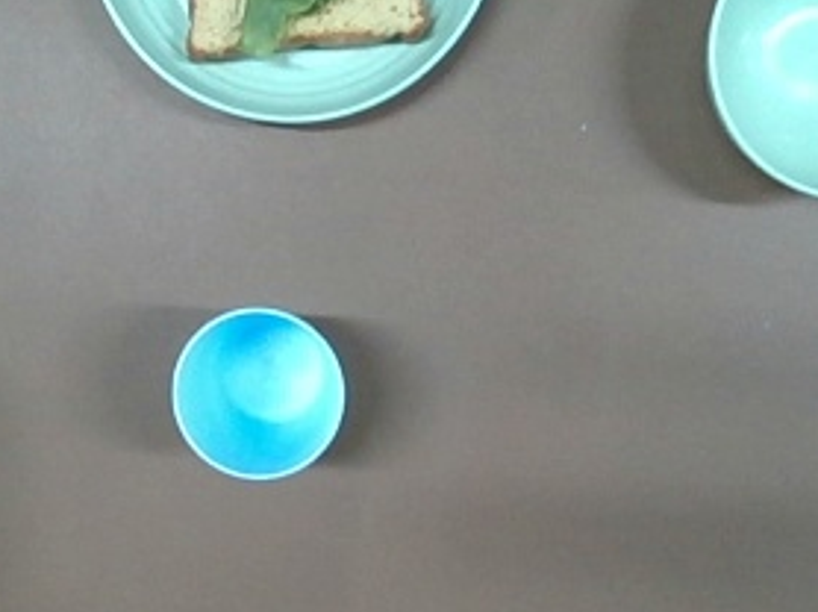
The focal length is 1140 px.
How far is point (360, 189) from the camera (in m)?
0.575
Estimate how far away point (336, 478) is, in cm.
59.5
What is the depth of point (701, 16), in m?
0.553
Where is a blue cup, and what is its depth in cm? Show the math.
Position in the image: (254, 378)
Edges: (175, 394), (342, 394)
Size in pixels = 342 - 175 = 167 px
Physical size ≈ 8.3 cm
Depth = focal length * physical size / size in pixels = 1140 * 8.3 / 167 = 56.7 cm
